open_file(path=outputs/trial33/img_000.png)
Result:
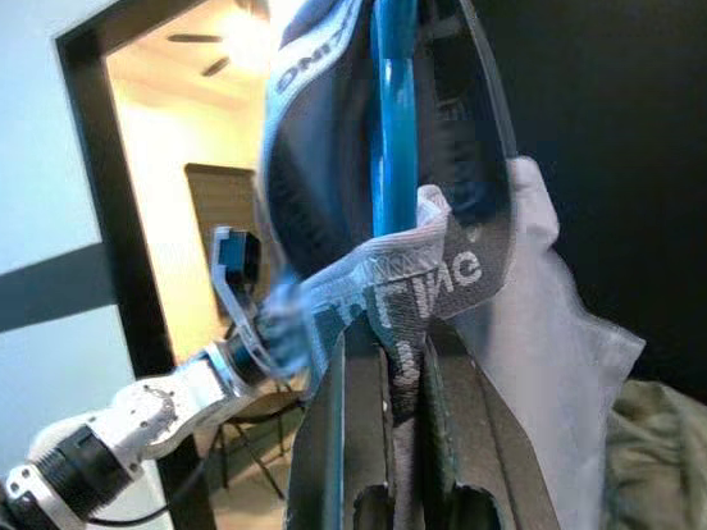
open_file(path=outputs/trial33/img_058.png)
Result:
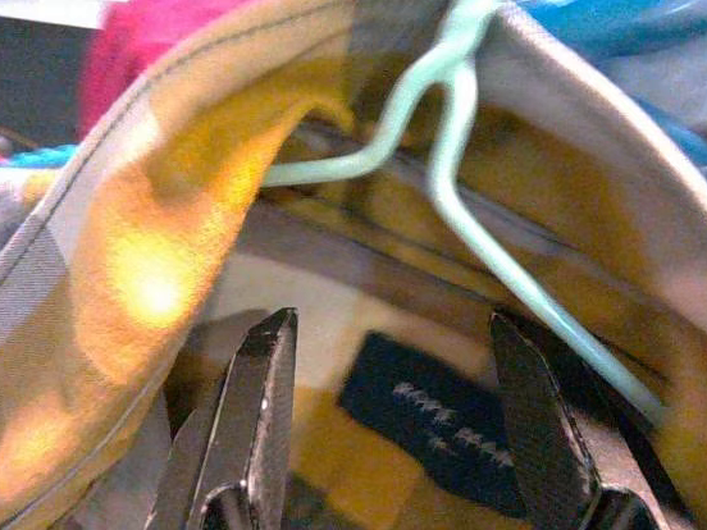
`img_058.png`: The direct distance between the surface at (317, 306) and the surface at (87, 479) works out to 6cm.
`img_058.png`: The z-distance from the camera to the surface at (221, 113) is 7cm.
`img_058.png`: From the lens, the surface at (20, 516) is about 9cm away.
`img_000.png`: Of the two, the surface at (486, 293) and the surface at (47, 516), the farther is the surface at (47, 516).
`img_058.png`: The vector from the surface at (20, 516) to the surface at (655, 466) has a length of 11cm.
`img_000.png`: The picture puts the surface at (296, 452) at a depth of 7cm.
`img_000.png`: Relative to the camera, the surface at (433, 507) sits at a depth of 7cm.
